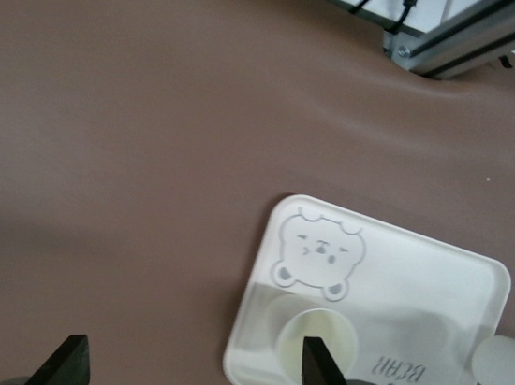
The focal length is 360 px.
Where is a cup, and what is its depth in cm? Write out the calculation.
Position in the image: (297, 318)
Opposite edges: (274, 346), (350, 323)
Apparent span = √((350 - 274)² + (346 - 323)²) = 79 px
True span ≈ 7.2 cm
Distance from the camera = focal length · true span / apparent span = 360 · 7.2 / 79 = 32.8 cm
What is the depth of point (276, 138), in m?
0.388
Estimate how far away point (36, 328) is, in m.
0.369
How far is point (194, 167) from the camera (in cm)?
37.9
